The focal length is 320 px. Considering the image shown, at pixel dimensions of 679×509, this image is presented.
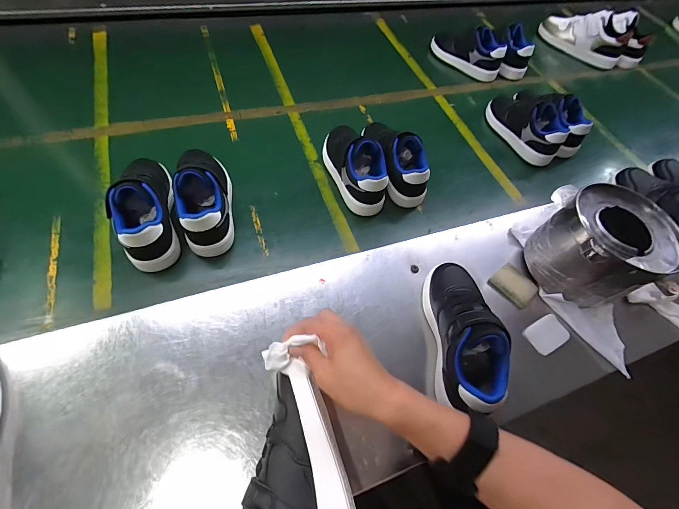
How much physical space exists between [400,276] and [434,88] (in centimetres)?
52.7

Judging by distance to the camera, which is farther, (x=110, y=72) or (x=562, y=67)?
(x=562, y=67)

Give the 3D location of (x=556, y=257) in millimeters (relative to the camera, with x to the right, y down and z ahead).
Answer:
(290, 3, 424)

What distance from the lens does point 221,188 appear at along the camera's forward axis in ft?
1.468

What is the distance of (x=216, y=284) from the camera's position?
45.4 centimetres

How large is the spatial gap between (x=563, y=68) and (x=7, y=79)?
1398mm

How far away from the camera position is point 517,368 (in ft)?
1.394

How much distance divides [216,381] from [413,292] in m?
0.275

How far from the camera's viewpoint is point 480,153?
2.147 ft

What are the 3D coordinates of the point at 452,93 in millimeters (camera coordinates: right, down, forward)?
(259, -369, 730)

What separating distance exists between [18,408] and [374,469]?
0.388 m

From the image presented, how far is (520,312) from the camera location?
1.469 feet

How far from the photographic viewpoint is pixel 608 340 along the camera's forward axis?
0.436 m

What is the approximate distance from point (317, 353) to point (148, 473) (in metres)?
0.206

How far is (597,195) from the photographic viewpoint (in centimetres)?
43.5

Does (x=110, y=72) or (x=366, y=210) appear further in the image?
(x=110, y=72)

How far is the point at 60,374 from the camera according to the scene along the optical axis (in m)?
0.347

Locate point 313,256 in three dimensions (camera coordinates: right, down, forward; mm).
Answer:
(-39, 2, 485)

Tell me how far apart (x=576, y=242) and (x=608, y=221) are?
2.04 inches

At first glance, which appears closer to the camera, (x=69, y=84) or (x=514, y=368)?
(x=514, y=368)

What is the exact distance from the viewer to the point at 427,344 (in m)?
0.424

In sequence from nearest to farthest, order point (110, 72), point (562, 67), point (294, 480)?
point (294, 480), point (110, 72), point (562, 67)

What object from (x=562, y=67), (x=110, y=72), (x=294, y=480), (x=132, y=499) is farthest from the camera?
(x=562, y=67)
